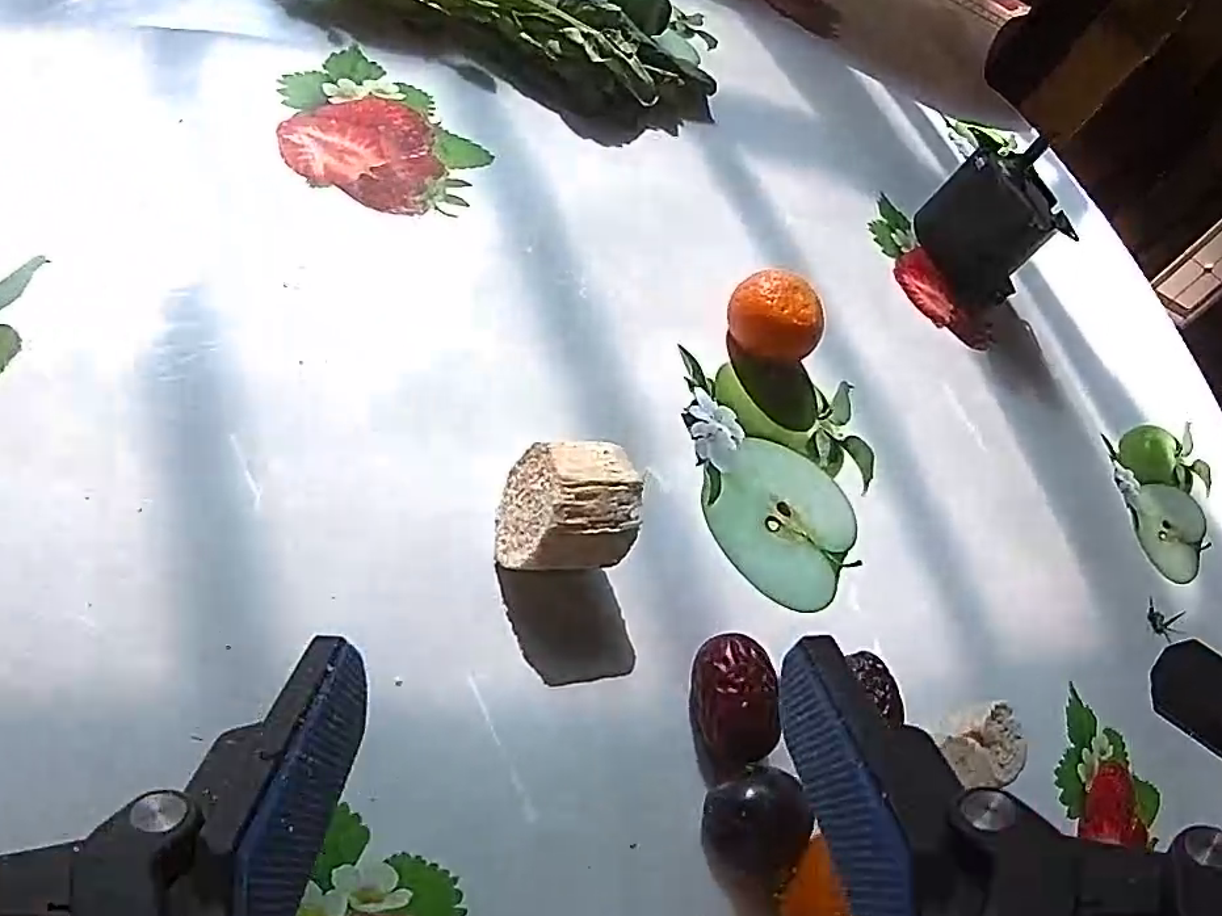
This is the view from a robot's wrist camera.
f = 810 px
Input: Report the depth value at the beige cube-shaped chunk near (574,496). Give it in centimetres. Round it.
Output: Approximately 17 centimetres
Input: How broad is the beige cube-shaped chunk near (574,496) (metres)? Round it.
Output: Approximately 0.03 metres
